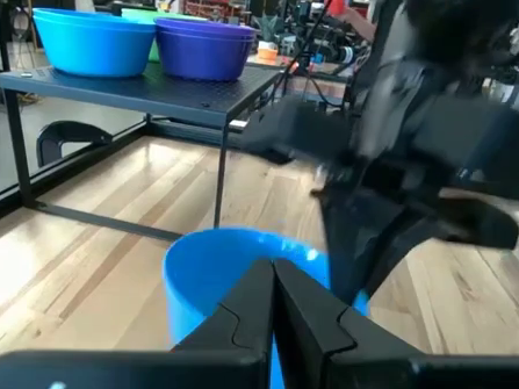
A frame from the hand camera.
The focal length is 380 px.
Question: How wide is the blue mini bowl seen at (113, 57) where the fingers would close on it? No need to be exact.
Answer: about 5 cm

